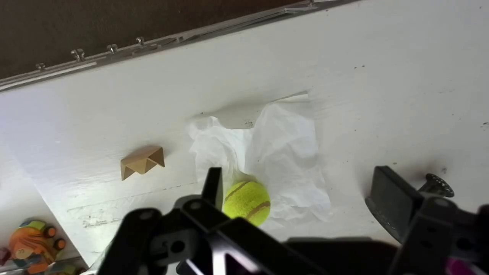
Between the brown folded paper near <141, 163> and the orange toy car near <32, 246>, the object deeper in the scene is the orange toy car.
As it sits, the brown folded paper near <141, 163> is twenty-two millimetres tall.
